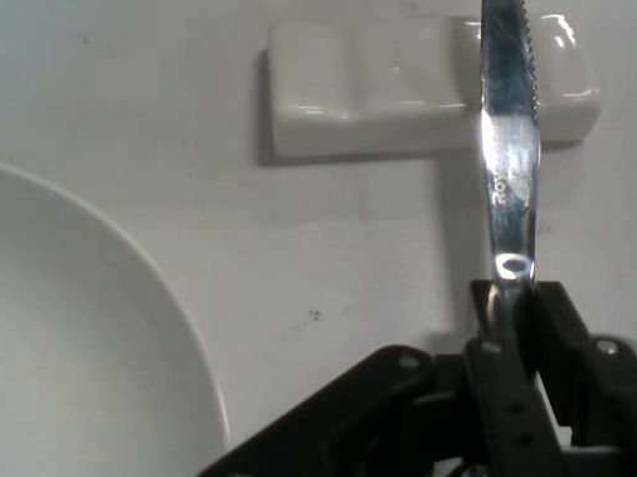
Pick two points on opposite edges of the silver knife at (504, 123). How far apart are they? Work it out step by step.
True size ≈ 1.4 cm
Edge pixels: (481, 123), (538, 123)
Apparent size = 538 - 481 = 57 px
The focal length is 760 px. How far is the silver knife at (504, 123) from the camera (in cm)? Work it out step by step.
Depth = focal length * true size / apparent size = 760 * 1.4 / 57 = 18.7 cm
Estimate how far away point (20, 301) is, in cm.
20.6
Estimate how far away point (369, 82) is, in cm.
23.4
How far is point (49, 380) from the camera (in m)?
0.202
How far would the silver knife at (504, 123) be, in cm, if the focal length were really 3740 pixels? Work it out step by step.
Depth = focal length * true size / apparent size = 3740 * 1.4 / 57 = 91.9 cm
